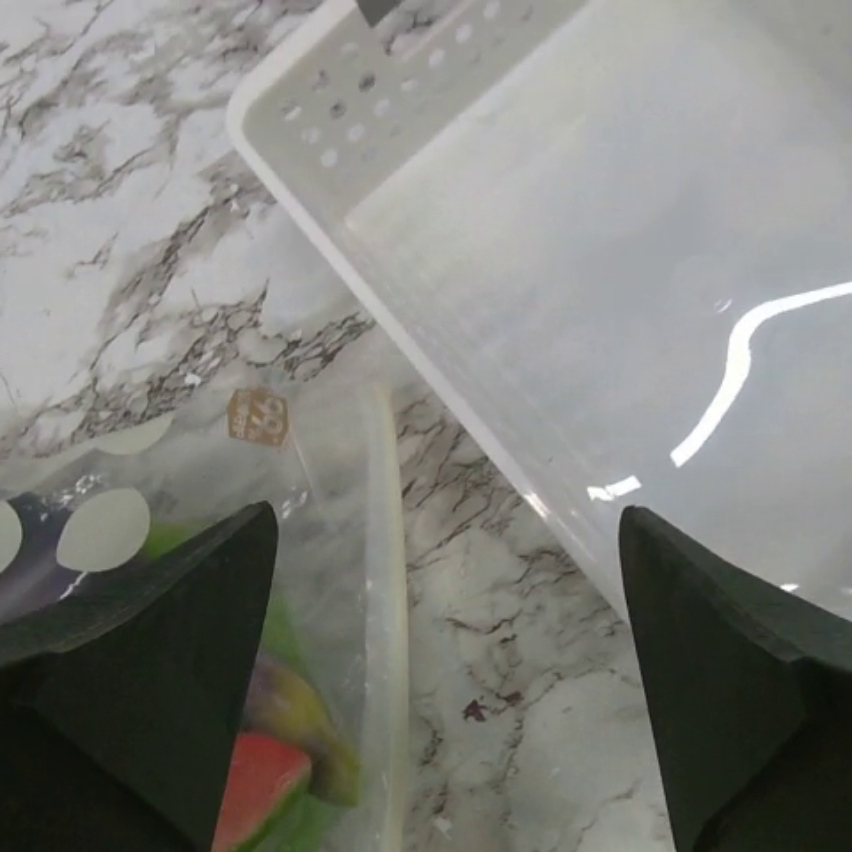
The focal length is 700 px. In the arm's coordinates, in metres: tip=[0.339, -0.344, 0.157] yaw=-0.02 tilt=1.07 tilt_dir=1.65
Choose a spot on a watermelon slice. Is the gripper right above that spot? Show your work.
Watermelon slice: pixel (268, 776)
Going straight down, the gripper lands at: (525, 542)
Error right in the picture ≈ -0.056 m
Error up in the picture ≈ -0.064 m
Picture right, in the arm's axes = (cos(yaw), sin(yaw)) = (cos(-0.02), sin(-0.02)) = (1.000, -0.020)
Picture up, in the arm's axes = (-sin(yaw), cos(yaw)) = (0.020, 1.000)
Move = error right × picture right + error up × picture up = -0.056 × (1.000, -0.020) + (-0.064) × (0.020, 1.000) = (-0.057, -0.063) m
Goal = tip + move = (0.339, -0.344) + (-0.057, -0.063) = (0.282, -0.407) m
Distance to move = √((-0.057)² + (-0.063)²) = 0.085 m
Lined up (within 0.02 m)? 0.085 ≥ 0.02, so no
